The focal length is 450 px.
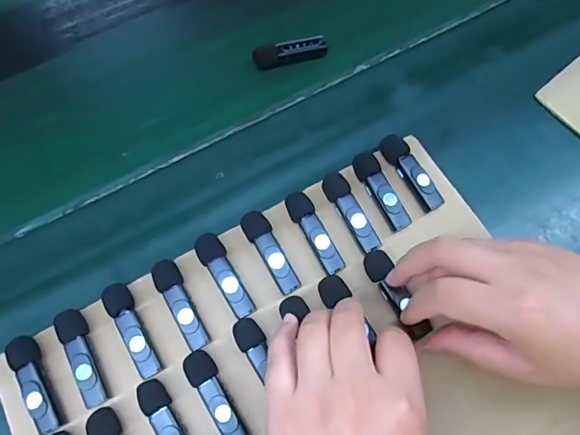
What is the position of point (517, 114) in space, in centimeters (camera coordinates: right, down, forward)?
(18.9, -8.6, 37.6)

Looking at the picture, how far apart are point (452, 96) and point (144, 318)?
30.0 cm

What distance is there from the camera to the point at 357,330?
24.1 centimetres

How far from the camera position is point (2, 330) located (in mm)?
307

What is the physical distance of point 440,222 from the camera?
34.0cm

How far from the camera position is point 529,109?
0.379 metres

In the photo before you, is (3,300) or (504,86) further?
(504,86)

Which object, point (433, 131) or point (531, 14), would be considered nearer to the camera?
point (433, 131)

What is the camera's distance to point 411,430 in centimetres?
21.1

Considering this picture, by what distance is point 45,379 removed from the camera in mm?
297

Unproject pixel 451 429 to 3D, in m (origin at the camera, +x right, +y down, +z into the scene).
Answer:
(0.105, 0.138, 0.294)

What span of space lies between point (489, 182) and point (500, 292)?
0.467 ft

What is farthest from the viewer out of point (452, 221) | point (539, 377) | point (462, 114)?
point (462, 114)

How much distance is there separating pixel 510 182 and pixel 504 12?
171mm

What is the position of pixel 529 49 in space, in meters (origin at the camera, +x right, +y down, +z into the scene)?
(0.208, -0.146, 0.393)

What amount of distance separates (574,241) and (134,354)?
1.067ft

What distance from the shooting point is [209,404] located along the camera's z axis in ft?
0.934

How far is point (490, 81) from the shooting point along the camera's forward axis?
385 mm

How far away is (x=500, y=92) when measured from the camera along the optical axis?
38.2 centimetres

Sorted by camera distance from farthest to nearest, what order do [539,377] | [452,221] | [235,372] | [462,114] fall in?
[462,114], [452,221], [235,372], [539,377]

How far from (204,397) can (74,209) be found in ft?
0.603

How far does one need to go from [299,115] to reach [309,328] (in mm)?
200

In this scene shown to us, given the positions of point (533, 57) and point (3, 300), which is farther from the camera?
point (533, 57)
